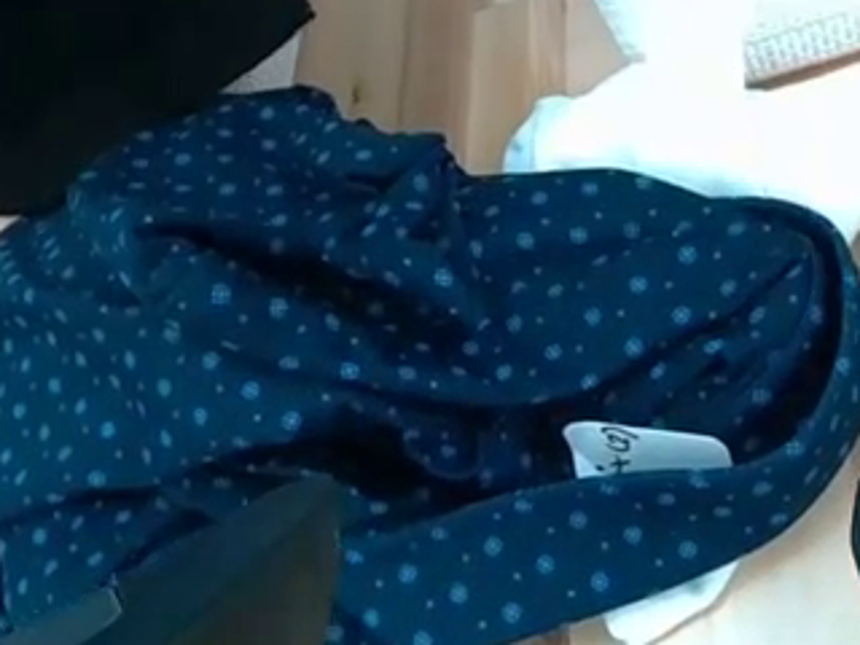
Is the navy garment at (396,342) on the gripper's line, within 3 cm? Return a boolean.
False
